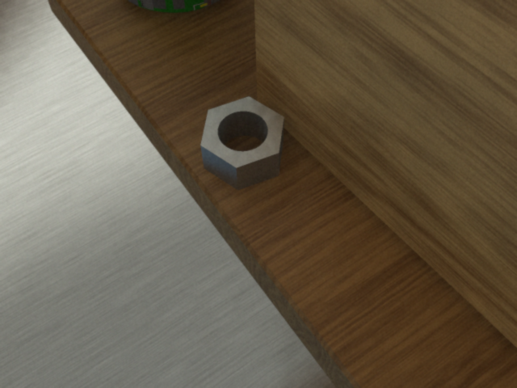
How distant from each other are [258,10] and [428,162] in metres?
0.11

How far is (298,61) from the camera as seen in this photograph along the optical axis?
1.009ft

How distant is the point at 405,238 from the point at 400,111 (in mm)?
77

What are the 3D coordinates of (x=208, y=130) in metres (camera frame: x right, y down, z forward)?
(-0.025, -0.031, 0.338)

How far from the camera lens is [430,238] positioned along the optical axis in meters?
0.30

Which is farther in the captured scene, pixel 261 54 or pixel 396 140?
pixel 261 54

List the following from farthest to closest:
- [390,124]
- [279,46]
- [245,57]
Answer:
[245,57]
[279,46]
[390,124]

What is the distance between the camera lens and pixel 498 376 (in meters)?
0.29

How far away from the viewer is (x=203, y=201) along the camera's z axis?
0.36 metres

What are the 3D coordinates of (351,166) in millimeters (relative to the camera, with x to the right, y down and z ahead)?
(44, -13, 323)

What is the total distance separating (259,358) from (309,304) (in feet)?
2.39

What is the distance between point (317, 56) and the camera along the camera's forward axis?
0.29m

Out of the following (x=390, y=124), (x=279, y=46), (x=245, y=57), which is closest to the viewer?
(x=390, y=124)

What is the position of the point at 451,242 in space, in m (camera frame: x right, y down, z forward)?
(0.082, 0.020, 0.289)

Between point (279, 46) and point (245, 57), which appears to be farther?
point (245, 57)

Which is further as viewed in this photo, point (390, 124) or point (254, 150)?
point (254, 150)

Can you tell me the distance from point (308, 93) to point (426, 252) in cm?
9.1

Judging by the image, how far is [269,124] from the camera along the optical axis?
0.34 meters

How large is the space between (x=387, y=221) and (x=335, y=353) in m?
0.07

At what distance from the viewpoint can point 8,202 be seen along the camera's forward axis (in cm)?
116.3

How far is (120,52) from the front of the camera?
1.294ft

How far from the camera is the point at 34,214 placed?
1149 millimetres

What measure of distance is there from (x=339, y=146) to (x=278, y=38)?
58 mm
